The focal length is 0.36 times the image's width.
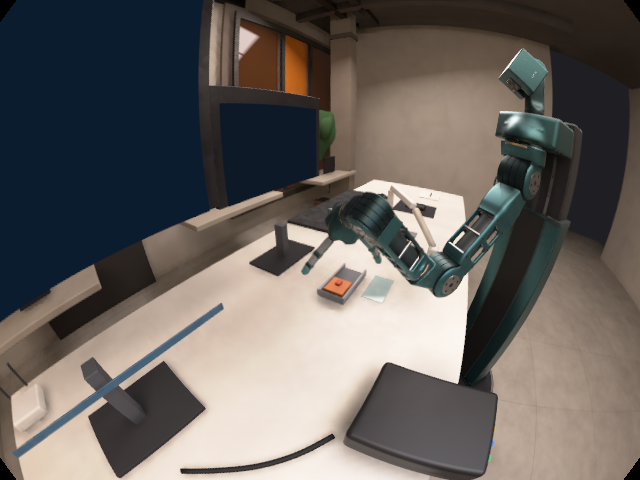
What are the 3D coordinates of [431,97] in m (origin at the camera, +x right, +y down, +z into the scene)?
(1.705, -2.179, 2.819)

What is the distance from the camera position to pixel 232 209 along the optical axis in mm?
1833

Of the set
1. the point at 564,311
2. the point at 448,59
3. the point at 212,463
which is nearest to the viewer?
the point at 212,463

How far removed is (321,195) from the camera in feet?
14.114

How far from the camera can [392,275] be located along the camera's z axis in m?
0.804

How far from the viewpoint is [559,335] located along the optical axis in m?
1.076

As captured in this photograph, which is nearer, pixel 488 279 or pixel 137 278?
pixel 488 279

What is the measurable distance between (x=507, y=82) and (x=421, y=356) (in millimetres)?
759

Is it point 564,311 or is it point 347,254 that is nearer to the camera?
point 347,254

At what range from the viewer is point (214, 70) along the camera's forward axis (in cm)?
180.2

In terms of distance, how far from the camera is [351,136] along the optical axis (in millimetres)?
3149

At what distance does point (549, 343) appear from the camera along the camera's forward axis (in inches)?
41.35

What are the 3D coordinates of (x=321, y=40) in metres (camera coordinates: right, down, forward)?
(0.026, -3.445, 2.993)

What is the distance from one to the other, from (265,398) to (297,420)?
0.084m

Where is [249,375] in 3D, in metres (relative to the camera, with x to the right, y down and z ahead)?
(-0.159, 0.306, 0.449)

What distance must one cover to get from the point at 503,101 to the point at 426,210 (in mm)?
2798

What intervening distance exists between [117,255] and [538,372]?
3347 millimetres

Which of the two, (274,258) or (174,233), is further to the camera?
(174,233)

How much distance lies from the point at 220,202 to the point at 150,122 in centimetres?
36.1

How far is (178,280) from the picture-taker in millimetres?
1904

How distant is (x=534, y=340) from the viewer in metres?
1.125

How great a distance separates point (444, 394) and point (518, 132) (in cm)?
58.4

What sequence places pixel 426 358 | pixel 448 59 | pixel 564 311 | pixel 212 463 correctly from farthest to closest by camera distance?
1. pixel 448 59
2. pixel 564 311
3. pixel 426 358
4. pixel 212 463
